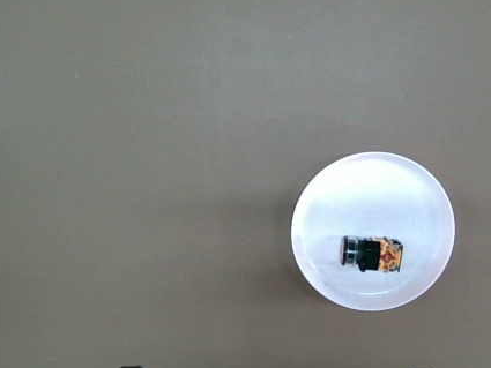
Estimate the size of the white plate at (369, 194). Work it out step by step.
Actual size ≈ 18.5 cm
Edges: (291, 231), (454, 231)
Size in the image = 454 - 291 = 163 px
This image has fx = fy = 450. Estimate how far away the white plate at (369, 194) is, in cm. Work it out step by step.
Distance from the camera = focal length · actual size / size in the image = 450 · 18.5 / 163 = 51.1 cm
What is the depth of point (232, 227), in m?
0.526
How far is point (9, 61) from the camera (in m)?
0.494
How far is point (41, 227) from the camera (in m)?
0.529
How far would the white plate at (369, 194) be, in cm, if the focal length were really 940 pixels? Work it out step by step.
Distance from the camera = focal length · actual size / size in the image = 940 · 18.5 / 163 = 106.7 cm
